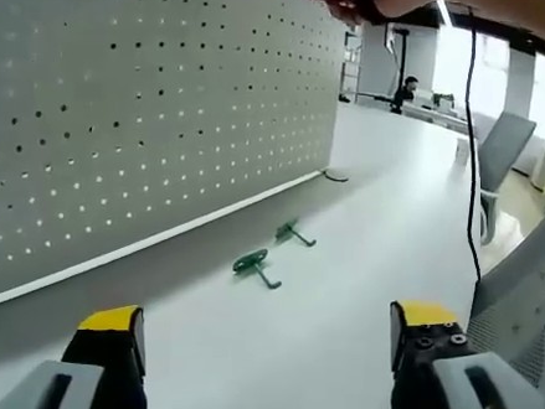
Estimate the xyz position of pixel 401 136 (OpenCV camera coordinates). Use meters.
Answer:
(0.552, -0.279, 0.996)

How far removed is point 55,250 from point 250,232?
0.810 feet

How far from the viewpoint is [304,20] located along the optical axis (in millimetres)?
336

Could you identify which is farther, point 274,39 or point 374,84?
point 374,84

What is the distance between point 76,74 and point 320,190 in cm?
42.1

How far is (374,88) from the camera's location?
4.616 m

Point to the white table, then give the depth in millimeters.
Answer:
[361, 206], 437 millimeters

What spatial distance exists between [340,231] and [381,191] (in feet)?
0.623

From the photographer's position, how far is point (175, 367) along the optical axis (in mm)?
173

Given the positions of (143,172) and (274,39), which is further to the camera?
(274,39)

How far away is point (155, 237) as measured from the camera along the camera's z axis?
0.999 feet

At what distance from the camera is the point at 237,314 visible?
0.232 meters

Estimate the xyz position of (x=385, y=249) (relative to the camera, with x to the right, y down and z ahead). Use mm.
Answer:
(154, 63, 332)

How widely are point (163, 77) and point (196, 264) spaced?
0.682 ft

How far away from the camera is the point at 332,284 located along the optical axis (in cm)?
27.4

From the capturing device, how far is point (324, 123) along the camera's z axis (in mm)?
492

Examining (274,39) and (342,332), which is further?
(274,39)

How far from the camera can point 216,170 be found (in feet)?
1.113
